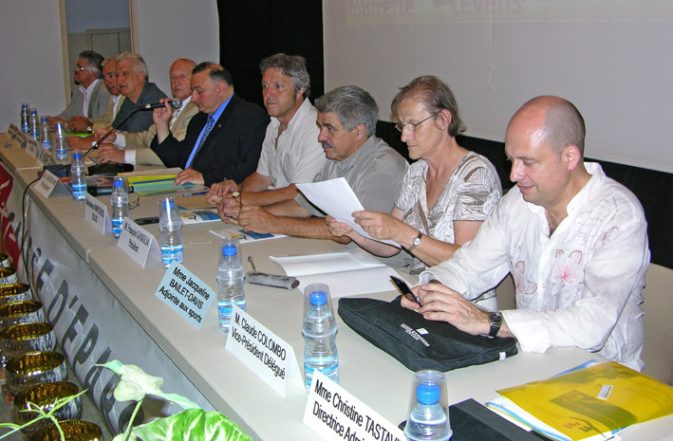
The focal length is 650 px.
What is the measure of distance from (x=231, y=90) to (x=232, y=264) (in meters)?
2.26

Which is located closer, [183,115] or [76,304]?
[76,304]

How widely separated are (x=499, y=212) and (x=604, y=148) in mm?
1434

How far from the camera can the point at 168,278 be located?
168cm

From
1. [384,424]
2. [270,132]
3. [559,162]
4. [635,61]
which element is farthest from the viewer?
[270,132]

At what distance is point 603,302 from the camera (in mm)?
1440

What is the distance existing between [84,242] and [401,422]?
1583mm

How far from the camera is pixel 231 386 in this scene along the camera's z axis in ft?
4.14

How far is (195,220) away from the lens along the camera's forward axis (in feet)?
8.31

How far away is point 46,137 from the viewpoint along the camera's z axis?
4.53m

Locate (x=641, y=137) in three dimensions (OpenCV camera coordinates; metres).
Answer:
(1.30, -0.36, 2.78)

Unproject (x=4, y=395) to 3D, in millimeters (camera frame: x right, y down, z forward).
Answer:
(-1302, 688, 2541)

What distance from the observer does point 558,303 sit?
5.48 feet

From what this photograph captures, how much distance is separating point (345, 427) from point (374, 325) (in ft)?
1.29

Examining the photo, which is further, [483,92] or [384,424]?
[483,92]

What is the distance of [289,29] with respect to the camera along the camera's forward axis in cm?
587

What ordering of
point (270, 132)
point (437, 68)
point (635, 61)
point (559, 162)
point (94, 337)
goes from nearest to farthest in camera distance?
point (559, 162), point (94, 337), point (635, 61), point (270, 132), point (437, 68)

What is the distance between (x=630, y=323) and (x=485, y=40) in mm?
2299

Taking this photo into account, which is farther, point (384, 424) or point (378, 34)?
point (378, 34)

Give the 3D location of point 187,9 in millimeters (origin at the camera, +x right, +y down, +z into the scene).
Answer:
(-1712, -2421, 7449)

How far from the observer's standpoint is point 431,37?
400 cm

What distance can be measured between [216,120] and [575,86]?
6.24ft

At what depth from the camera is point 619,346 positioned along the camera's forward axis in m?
1.64
